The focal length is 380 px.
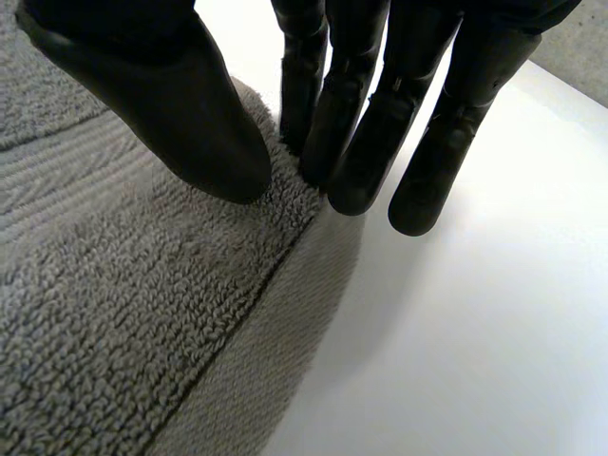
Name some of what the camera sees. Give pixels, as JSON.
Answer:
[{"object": "towel", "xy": [142, 304]}]

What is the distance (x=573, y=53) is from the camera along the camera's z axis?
446mm

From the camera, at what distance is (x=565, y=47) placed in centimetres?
45.0

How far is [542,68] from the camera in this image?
0.470 meters

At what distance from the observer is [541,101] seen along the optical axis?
1.216ft
